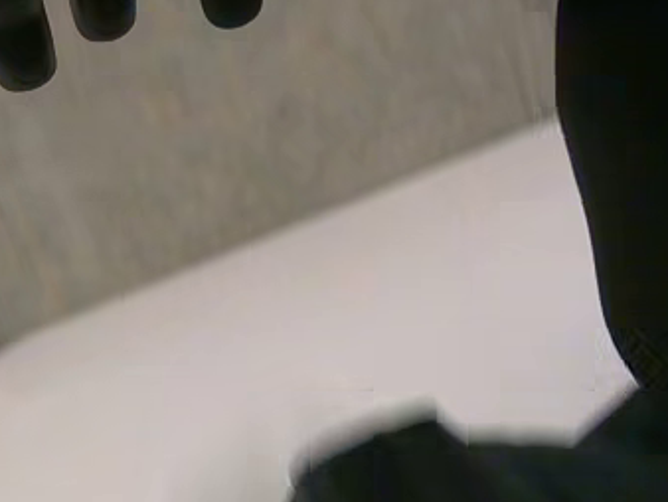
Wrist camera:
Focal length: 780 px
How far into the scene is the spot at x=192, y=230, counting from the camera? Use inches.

27.7 inches

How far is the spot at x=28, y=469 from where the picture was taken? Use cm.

48.2 centimetres

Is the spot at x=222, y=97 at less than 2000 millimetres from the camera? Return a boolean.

true

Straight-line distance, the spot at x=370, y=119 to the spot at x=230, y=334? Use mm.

251 millimetres

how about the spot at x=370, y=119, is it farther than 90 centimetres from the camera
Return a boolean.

false

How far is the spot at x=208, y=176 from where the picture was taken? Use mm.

690 millimetres

